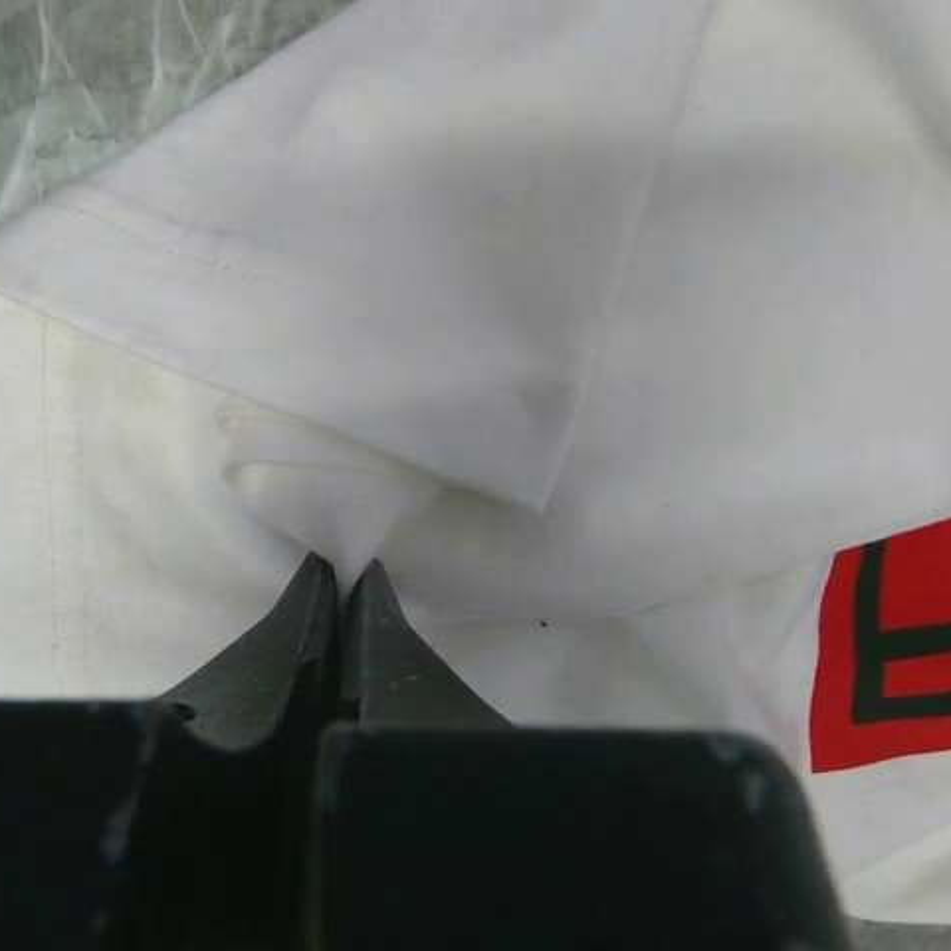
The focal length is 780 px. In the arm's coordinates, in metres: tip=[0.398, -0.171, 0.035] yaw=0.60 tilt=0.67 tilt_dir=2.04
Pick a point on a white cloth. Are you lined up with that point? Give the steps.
White cloth: at (593, 312)
Spot straight below the gripper: (349, 563)
Offset right in the image ≈ 0.046 m
Offset up in the image ≈ 0.050 m
Image right, in the arm's axes = (cos(yaw), sin(yaw)) = (cos(0.60), sin(0.60)) = (0.825, 0.565)
Image up, in the arm's axes = (-sin(yaw), cos(yaw)) = (-0.565, 0.825)
Move = offset right × image right + offset up × image up = 0.046 × (0.825, 0.565) + 0.050 × (-0.565, 0.825) = (0.010, 0.067) m
Target = tip + move = (0.398, -0.171) + (0.010, 0.067) = (0.408, -0.104) m
Distance to move = √(0.010² + 0.067²) = 0.068 m
Lined up (within 0.02 m)? 0.068 ≥ 0.02, so no
